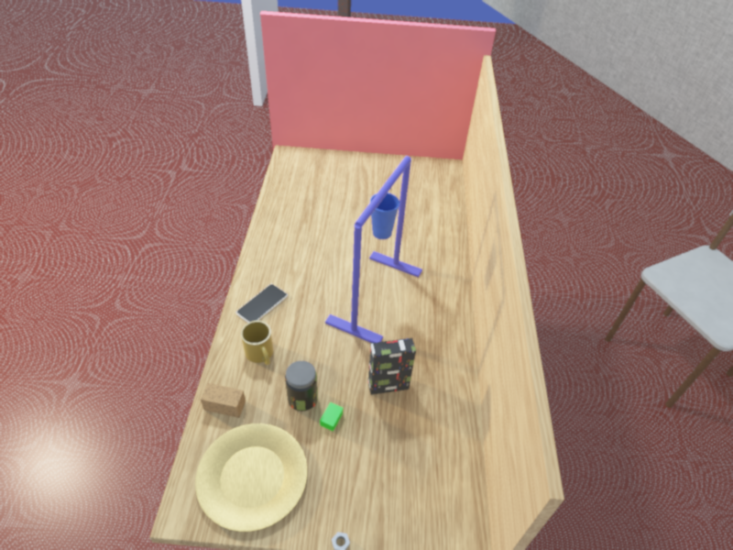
Prompt: Could you estimate how far the phone seen at (262, 303) is from the camera (feet)? Digits only.
Response: 5.0

Prompt: Could you estimate how far the mug seen at (256, 335) is from the camera (feet)? Digits only.
Response: 4.7

Prompt: Could you estimate how far pixel (279, 410) is from the camera (feet)? Digits only.
Response: 4.4

Prompt: Could you estimate how far the block seen at (331, 416) is from the camera (feet)? Digits only.
Response: 4.2

Prompt: Could you estimate how far pixel (282, 490) is from the camera (feet)? Digits only.
Response: 3.9

